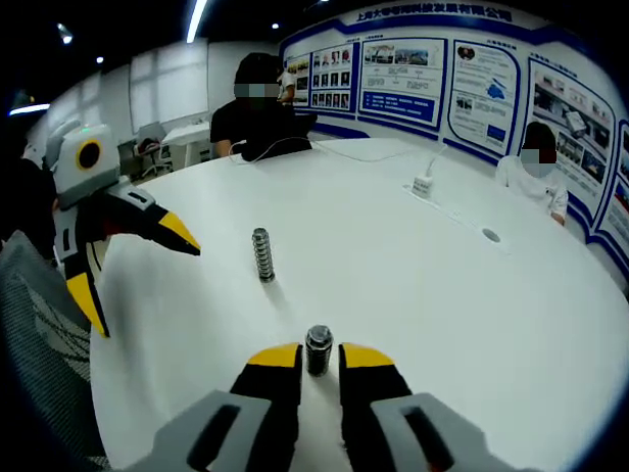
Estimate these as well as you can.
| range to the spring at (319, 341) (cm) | 10.5 |
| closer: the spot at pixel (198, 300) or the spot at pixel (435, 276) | spot at pixel (198, 300) |
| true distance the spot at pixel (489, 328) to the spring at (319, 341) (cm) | 19.0 |
